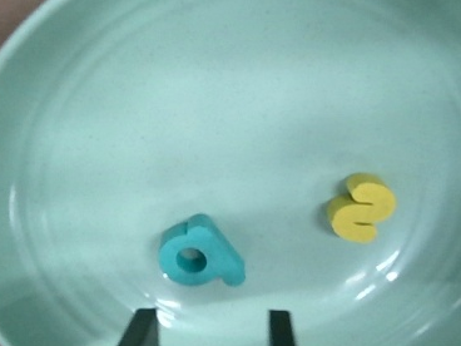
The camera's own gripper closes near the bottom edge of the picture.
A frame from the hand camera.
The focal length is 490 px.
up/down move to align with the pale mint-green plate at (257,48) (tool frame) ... up by 9.6 centimeters
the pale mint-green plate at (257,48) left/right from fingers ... right by 1.4 centimeters
